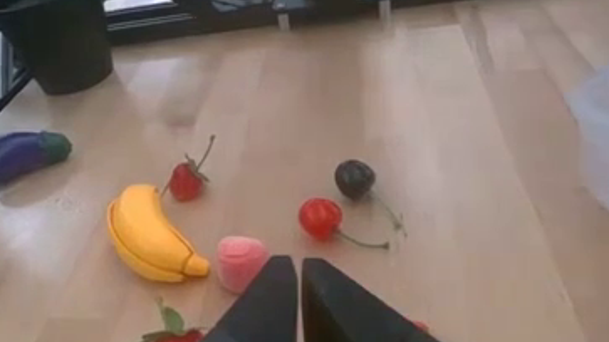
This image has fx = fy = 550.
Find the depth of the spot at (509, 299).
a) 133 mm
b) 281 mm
b
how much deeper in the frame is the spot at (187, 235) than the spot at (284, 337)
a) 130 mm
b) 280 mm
b
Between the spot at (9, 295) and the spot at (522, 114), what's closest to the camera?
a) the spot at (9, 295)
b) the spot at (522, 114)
a
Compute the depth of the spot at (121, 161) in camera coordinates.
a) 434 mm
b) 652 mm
a
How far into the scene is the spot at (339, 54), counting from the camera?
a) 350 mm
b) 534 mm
b
